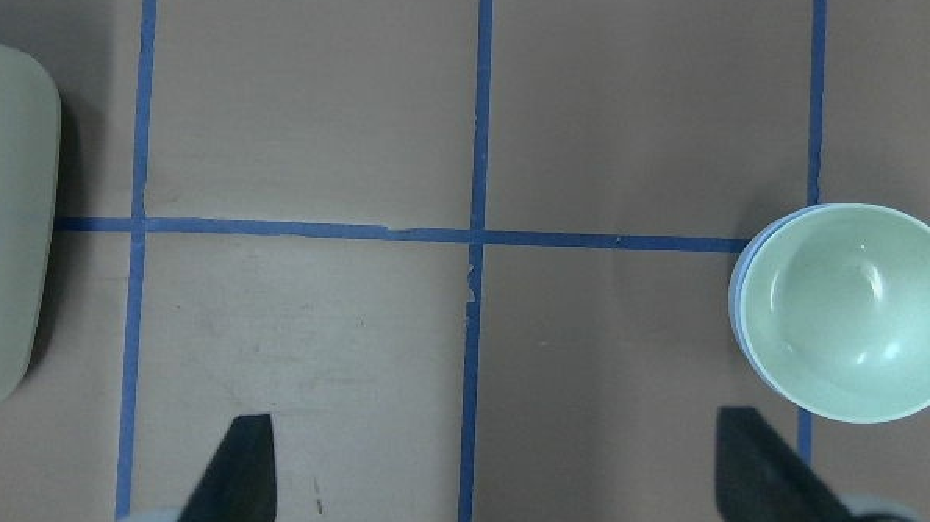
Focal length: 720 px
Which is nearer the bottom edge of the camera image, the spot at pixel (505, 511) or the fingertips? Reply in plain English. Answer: The spot at pixel (505, 511) is nearer the bottom of the camera image than the fingertips.
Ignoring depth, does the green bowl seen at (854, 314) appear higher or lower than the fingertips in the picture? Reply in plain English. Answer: The green bowl seen at (854, 314) is higher in the picture.
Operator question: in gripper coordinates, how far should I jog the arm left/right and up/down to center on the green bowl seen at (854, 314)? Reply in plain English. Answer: In the end effector's frame, pointing the fingers straight at the green bowl seen at (854, 314) calls for a shift of 11.0 inches to the right and 3.3 inches down.
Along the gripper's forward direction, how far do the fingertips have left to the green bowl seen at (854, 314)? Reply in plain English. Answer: Projected onto the approach axis, the distance from the fingertips to the green bowl seen at (854, 314) comes to 13.4 inches.
